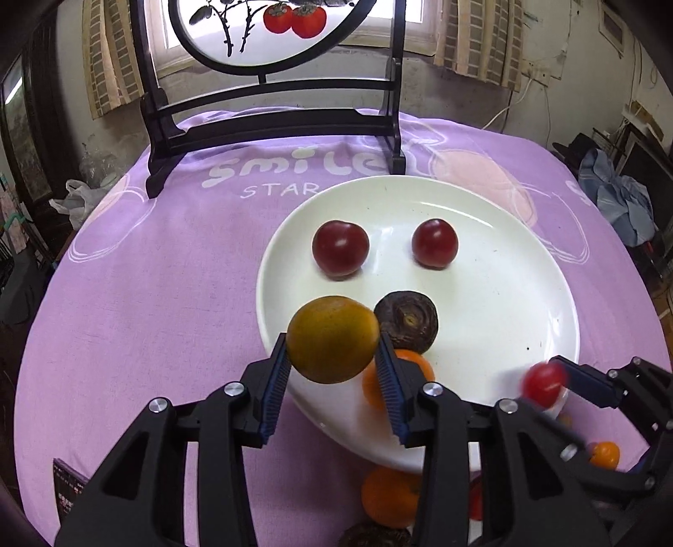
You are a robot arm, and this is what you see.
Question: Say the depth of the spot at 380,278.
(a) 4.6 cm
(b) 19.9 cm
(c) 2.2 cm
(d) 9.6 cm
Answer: b

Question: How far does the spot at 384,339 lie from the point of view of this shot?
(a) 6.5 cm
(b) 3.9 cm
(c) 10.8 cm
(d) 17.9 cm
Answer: c

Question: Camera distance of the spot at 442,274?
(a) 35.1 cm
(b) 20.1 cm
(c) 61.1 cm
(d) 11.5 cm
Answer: b

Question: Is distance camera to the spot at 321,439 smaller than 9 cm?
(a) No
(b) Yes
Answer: a

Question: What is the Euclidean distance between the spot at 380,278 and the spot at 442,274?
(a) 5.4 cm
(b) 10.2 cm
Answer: a

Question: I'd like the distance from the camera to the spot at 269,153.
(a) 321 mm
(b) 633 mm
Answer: a

